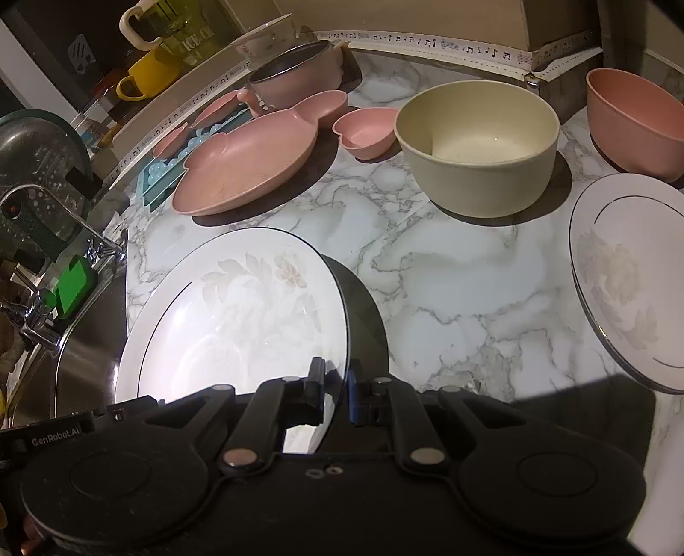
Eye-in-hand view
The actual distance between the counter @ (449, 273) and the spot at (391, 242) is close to 5.0cm.
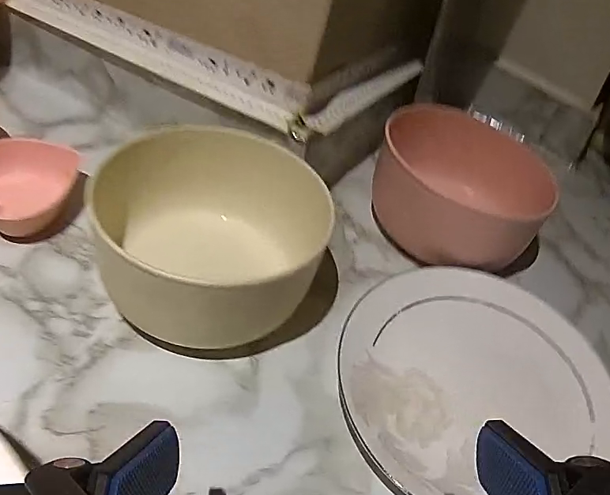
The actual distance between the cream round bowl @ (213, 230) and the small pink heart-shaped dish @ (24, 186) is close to 12.1cm.
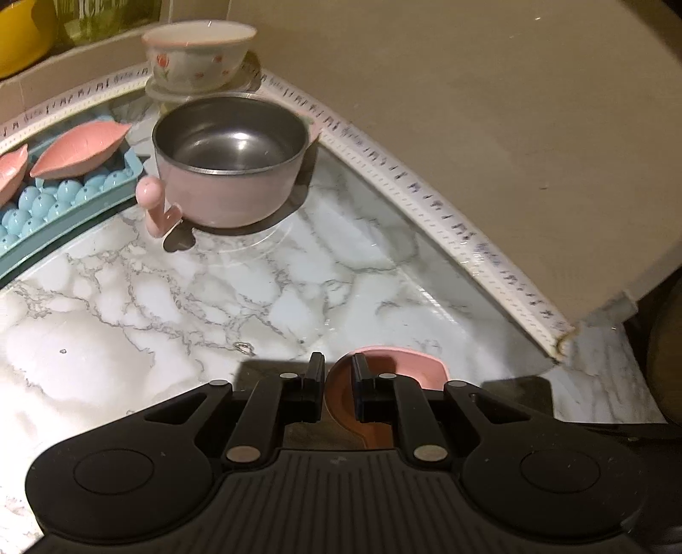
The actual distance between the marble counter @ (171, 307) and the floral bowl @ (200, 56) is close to 21.3cm.
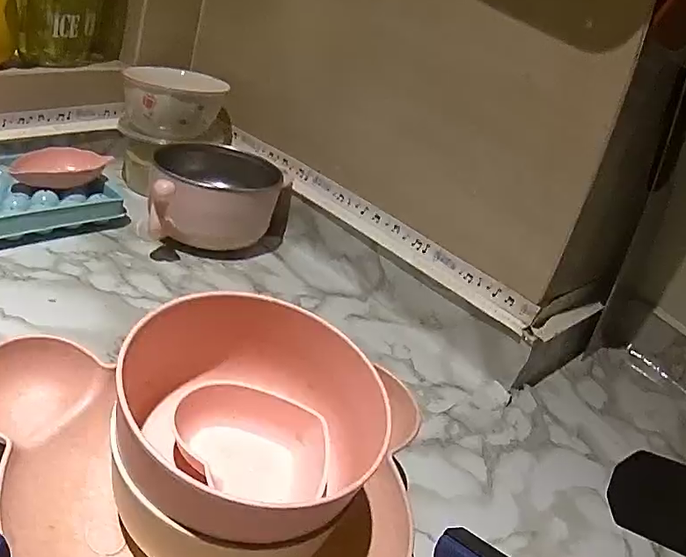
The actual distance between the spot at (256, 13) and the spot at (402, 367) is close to 41.0cm.
